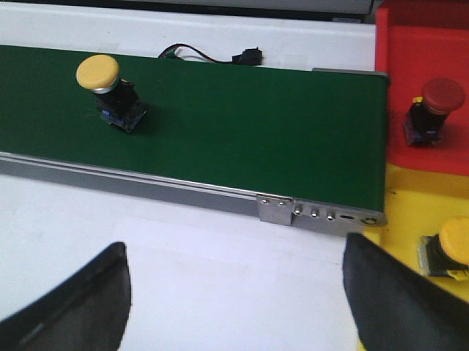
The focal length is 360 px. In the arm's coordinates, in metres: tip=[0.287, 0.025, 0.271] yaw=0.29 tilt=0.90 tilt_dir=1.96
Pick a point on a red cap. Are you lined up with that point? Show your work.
Red cap: at (443, 95)
Going straight down, the gripper lands at: (276, 342)
Offset right in the picture ≈ 0.174 m
Offset up in the picture ≈ 0.199 m
Picture right, in the arm's axes = (cos(yaw), sin(yaw)) = (cos(0.29), sin(0.29)) = (0.958, 0.286)
Picture up, in the arm's axes = (-sin(yaw), cos(yaw)) = (-0.286, 0.958)
Move = offset right × picture right + offset up × picture up = 0.174 × (0.958, 0.286) + 0.199 × (-0.286, 0.958) = (0.110, 0.240) m
New position = tip + move = (0.287, 0.025) + (0.110, 0.240) = (0.397, 0.265) m
Length of the move = √(0.110² + 0.240²) = 0.264 m
Lined up (within 0.02 m)? 0.264 ≥ 0.02, so no
